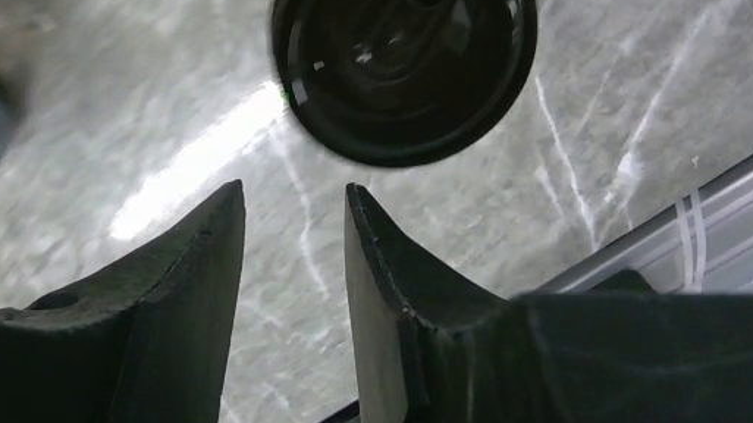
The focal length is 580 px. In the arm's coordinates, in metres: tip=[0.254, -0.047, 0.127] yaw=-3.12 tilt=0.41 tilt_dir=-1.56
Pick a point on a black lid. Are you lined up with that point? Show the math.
Black lid: at (404, 19)
Going straight down, the gripper lands at: (298, 112)
Error right in the picture ≈ 0.038 m
Error up in the picture ≈ 0.027 m
Picture right, in the arm's axes = (cos(yaw), sin(yaw)) = (cos(-3.12), sin(-3.12)) = (-1.000, -0.022)
Picture up, in the arm's axes = (-sin(yaw), cos(yaw)) = (0.022, -1.000)
Move = error right * picture right + error up * picture up = 0.038 * (-1.000, -0.022) + 0.027 * (0.022, -1.000) = (-0.037, -0.028) m
Target = tip + move = (0.254, -0.047) + (-0.037, -0.028) = (0.217, -0.075) m
Distance to move = sqrt((-0.037)^2 + (-0.028)^2) = 0.046 m
Lined up (within 0.02 m)? 0.046 >= 0.02, so no
